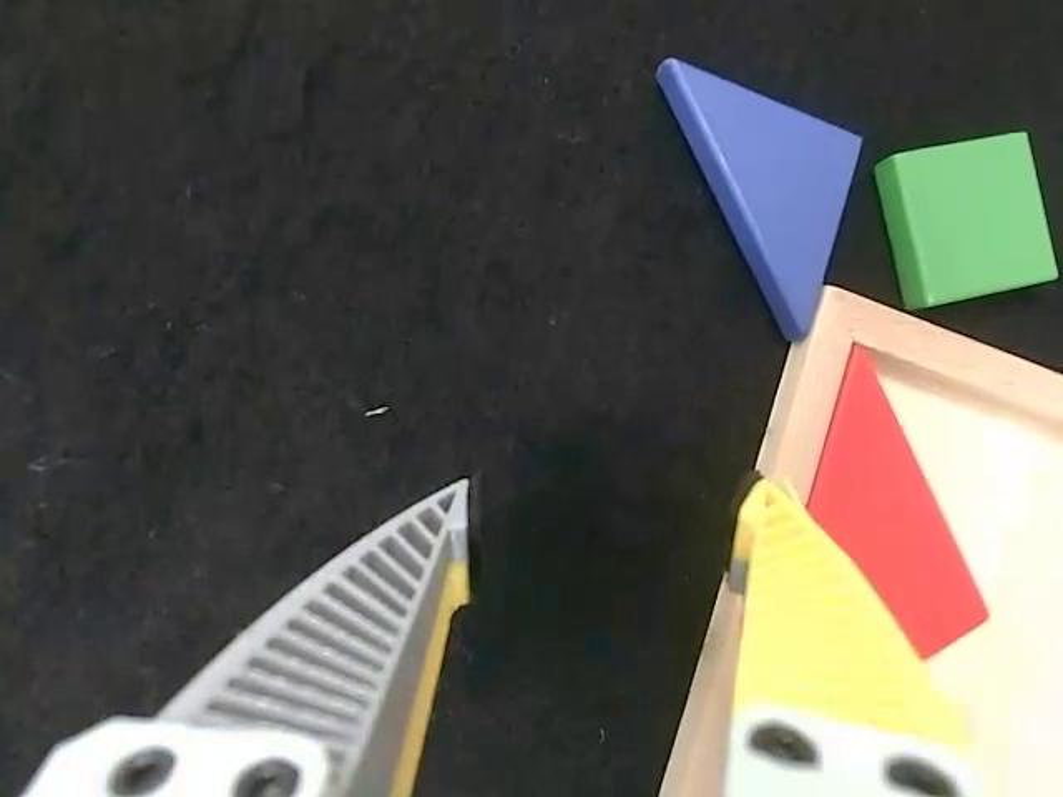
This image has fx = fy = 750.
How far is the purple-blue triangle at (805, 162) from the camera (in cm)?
17.3
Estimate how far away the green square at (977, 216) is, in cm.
17.0
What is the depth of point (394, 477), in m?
0.151
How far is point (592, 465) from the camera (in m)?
0.158
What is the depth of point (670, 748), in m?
0.158
